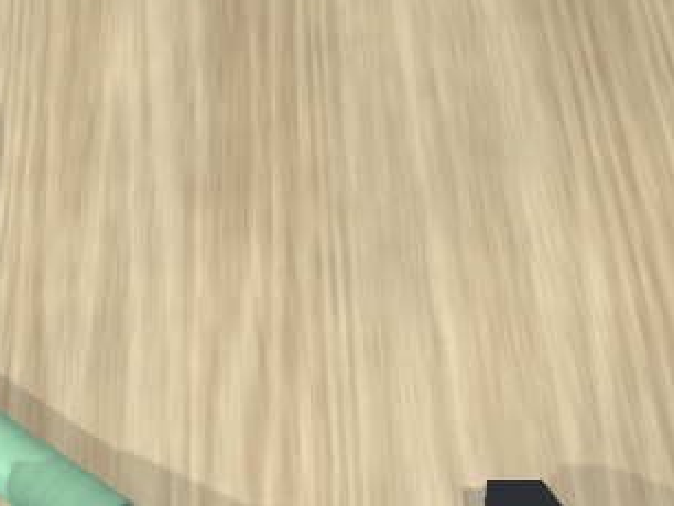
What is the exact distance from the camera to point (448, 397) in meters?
0.212

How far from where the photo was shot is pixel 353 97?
0.835 ft

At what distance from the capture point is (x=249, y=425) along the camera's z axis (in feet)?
0.692

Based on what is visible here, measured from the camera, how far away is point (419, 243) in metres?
0.232

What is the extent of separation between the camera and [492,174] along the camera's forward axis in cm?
24.0

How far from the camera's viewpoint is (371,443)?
0.207m
